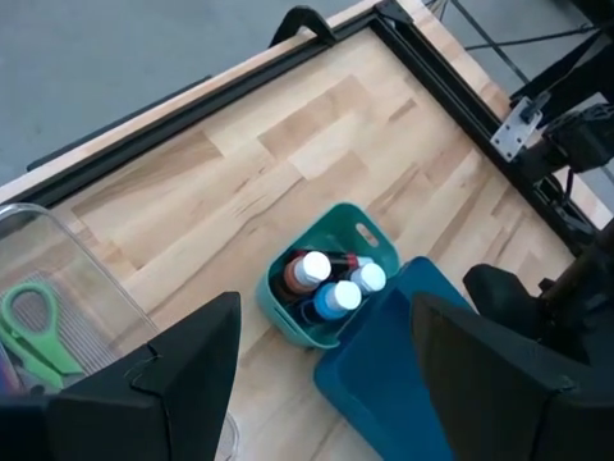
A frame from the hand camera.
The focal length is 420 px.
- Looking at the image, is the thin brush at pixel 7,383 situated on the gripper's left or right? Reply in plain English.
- With respect to the fingers, the thin brush at pixel 7,383 is located on the left.
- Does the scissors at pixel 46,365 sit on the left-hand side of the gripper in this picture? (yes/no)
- Yes
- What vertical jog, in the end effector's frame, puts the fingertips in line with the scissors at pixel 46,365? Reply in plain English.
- Relative to where the jaws point in the wrist view, the scissors at pixel 46,365 are 16.0 centimeters down.
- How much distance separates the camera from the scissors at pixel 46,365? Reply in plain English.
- The estimated depth of the scissors at pixel 46,365 from the camera is 33.6 centimeters.
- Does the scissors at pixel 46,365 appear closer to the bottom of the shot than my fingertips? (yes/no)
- Yes.
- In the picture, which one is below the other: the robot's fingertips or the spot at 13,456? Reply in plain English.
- In the picture, the spot at 13,456 is below the robot's fingertips.
